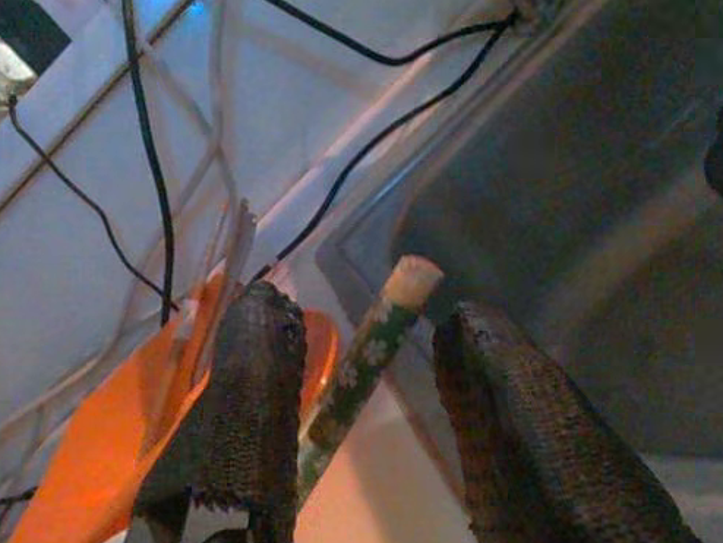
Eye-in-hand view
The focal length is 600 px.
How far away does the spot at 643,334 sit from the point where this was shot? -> Its depth is about 409 millimetres.
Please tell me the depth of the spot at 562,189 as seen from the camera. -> Estimated at 440 millimetres.
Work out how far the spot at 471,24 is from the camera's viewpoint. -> Its depth is about 483 millimetres.
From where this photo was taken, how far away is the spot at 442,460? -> Depth: 213 millimetres.
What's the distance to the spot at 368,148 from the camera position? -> It's 494 millimetres away.
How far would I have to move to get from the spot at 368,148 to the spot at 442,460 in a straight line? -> That's roughly 328 millimetres.
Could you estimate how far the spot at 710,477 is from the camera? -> That's 151 millimetres.
